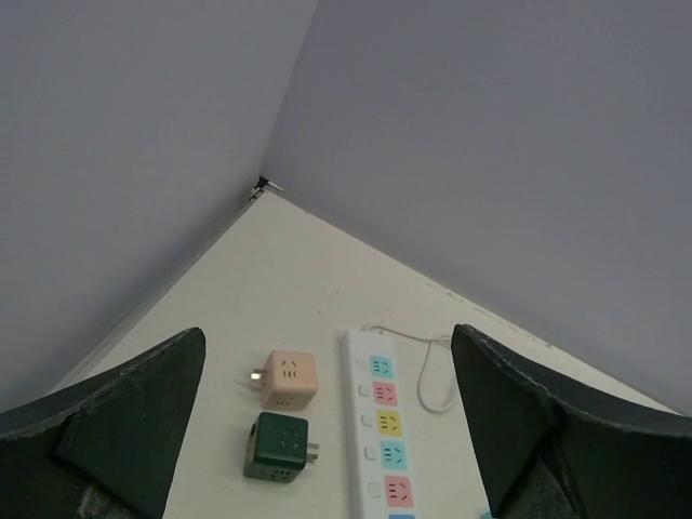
Seen from the camera, the dark green cube adapter at (279, 446) lies at a depth of 17.5 inches.
The distance from the camera to pixel (426, 377) comes out to 26.2 inches.
Depth-wise, of pixel (267, 453) and pixel (457, 470), the nearer is pixel (267, 453).
In camera coordinates, the peach cube adapter at (287, 378) has a depth of 19.8 inches.
Taking depth into account, the dark green cube adapter at (279, 446) and the socket at (384, 433) are 5.9 inches apart.
Taking depth into account, pixel (156, 243) and the peach cube adapter at (287, 378) are 10.1 inches apart.
Depth comparison of pixel (380, 383) and pixel (577, 457): the farther is pixel (380, 383).
The depth of the socket at (384, 433) is 21.1 inches.
